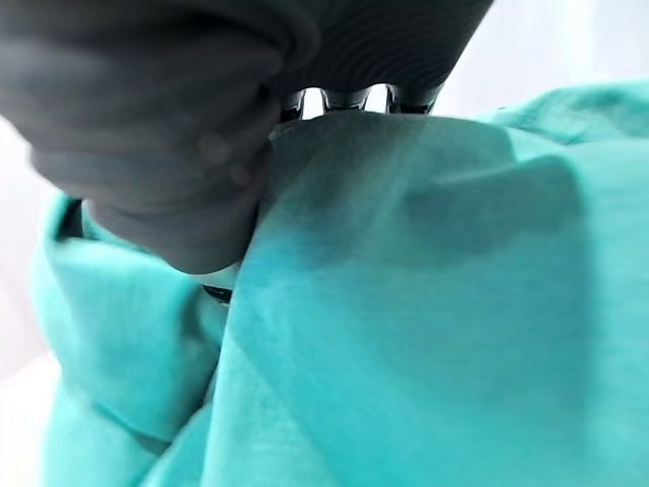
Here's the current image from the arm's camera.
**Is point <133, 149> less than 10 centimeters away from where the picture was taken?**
Yes.

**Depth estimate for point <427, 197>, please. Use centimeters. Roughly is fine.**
Around 9 centimeters.

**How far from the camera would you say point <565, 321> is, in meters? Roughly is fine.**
Roughly 0.08 meters from the viewpoint.

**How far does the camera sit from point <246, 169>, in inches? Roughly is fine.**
Maybe 3 inches.

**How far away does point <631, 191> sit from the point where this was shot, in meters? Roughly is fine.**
Close to 0.08 meters.

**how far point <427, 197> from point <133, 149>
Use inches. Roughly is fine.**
My estimate is 3 inches.

